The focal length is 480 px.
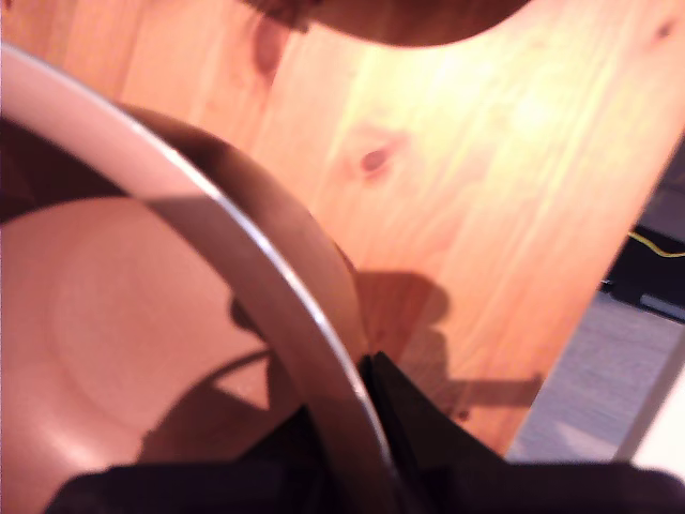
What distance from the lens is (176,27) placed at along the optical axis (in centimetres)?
31.4

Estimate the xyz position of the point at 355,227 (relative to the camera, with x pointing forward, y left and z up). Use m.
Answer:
(0.315, -0.006, 0.018)

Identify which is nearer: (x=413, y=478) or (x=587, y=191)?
(x=413, y=478)

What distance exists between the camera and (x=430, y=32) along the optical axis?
28.9cm

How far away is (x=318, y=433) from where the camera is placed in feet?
0.28

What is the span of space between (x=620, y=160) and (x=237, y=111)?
0.774ft

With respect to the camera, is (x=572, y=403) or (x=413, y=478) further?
(x=572, y=403)

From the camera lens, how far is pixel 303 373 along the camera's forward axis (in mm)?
82

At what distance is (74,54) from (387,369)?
1.080ft

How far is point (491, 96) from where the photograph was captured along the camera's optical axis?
0.29 metres

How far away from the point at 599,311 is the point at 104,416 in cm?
105.7

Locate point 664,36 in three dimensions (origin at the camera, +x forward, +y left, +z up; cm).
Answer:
(27.0, -17.8, 12.2)

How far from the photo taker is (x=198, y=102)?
1.046 feet

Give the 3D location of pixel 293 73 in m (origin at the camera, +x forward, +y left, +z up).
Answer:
(0.306, 0.033, 0.115)

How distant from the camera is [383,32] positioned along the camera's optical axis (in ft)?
0.96

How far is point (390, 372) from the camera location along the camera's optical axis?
0.12 m

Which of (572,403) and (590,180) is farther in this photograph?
(572,403)

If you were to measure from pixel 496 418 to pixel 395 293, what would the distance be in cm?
10.5

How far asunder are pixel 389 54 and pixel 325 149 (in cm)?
6.8

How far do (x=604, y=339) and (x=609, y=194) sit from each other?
2.876 feet

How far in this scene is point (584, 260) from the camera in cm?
29.6

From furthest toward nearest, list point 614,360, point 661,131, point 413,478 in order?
point 614,360
point 661,131
point 413,478

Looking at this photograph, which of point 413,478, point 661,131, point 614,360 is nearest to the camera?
point 413,478
